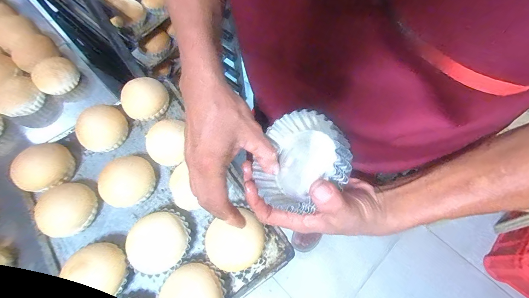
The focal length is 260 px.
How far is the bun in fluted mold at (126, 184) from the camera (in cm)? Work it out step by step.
Opposite edges: (97, 181), (156, 181)
Actual span ~ 10.5 cm
Span in the image = 156 - 97 = 59 px
Distance from the camera = focal length * actual span / span in the image = 260 * 10.5 / 59 = 46.3 cm
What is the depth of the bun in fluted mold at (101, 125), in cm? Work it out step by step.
Opposite edges: (74, 129), (129, 129)
Actual span ~ 10.3 cm
Span in the image = 129 - 74 = 55 px
Distance from the camera = focal length * actual span / span in the image = 260 * 10.3 / 55 = 48.7 cm
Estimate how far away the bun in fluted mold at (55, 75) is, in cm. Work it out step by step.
Opposite edges: (30, 75), (80, 75)
Actual span ~ 10.9 cm
Span in the image = 80 - 30 = 50 px
Distance from the camera = focal length * actual span / span in the image = 260 * 10.9 / 50 = 56.7 cm
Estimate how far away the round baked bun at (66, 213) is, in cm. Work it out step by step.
Opposite edges: (33, 209), (97, 209)
Actual span ~ 10.9 cm
Span in the image = 97 - 33 = 64 px
Distance from the camera = focal length * actual span / span in the image = 260 * 10.9 / 64 = 44.3 cm
